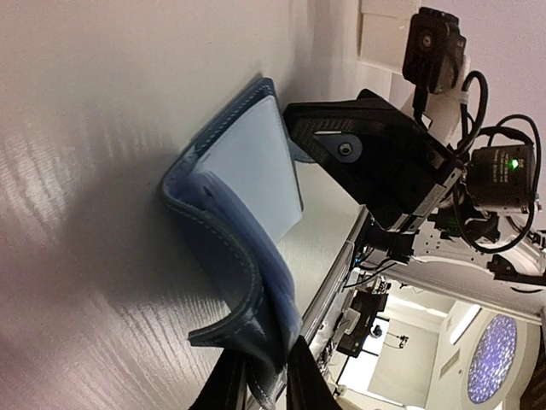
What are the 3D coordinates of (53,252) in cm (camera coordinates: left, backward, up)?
(6.0, -6.7, -1.5)

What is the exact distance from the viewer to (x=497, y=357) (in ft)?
7.164

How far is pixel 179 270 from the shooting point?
0.122 metres

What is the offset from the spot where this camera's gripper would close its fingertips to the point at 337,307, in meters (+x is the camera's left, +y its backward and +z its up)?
(-0.181, -0.588, -0.214)

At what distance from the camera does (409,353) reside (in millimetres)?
4308

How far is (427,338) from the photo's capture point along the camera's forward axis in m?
4.488

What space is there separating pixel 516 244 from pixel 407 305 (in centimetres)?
568.0

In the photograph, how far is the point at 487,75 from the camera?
0.505 meters

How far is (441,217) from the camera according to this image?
245mm

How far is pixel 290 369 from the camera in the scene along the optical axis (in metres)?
0.074

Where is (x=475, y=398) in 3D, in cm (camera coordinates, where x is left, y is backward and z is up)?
(-238.8, -215.6, -224.8)

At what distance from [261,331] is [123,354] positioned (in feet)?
0.214

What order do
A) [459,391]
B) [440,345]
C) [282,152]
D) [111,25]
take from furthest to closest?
1. [440,345]
2. [459,391]
3. [282,152]
4. [111,25]

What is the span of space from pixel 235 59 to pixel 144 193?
6.8 cm

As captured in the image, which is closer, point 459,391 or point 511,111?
point 511,111

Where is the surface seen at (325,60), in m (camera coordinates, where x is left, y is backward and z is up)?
(-0.047, -0.207, 0.109)

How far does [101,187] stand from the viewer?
78mm

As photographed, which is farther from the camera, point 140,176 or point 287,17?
point 287,17

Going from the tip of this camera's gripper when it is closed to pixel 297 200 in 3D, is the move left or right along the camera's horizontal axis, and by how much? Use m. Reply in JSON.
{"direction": "right", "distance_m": 0.023}

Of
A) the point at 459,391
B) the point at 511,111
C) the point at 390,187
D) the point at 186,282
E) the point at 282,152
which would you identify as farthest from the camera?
the point at 459,391

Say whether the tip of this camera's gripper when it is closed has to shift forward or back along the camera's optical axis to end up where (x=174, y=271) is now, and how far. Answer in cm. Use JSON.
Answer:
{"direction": "forward", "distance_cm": 2.6}

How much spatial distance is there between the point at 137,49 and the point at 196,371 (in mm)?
176

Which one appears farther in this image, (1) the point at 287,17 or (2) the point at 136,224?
(1) the point at 287,17

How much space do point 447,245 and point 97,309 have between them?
0.592m

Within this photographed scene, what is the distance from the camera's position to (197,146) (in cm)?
10.9

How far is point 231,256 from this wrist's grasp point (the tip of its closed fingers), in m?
0.036

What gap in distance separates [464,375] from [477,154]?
13.719ft
